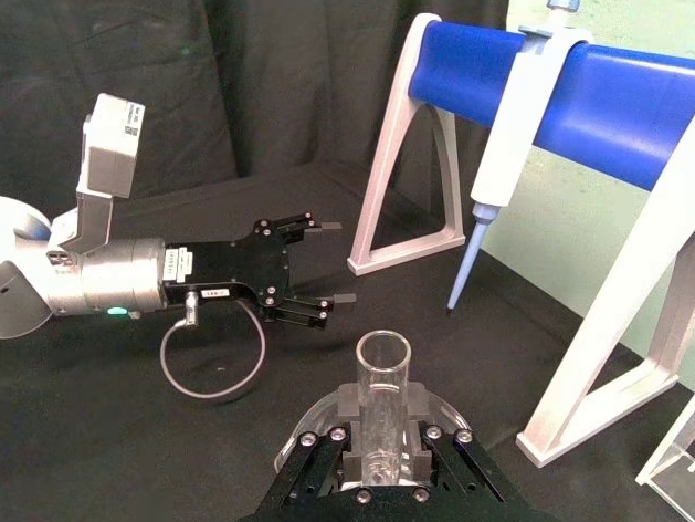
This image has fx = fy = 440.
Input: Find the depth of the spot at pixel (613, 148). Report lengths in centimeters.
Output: Approximately 26.4cm.
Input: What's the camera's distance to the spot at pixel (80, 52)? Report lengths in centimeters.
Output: Approximately 57.6cm.
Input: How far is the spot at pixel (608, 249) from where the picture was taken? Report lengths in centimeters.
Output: Approximately 73.4cm.
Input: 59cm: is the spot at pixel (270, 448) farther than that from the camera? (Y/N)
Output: N.
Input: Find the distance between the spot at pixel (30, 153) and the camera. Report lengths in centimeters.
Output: Approximately 61.8cm.
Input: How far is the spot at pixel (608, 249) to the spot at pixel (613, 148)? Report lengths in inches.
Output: Approximately 21.7in.
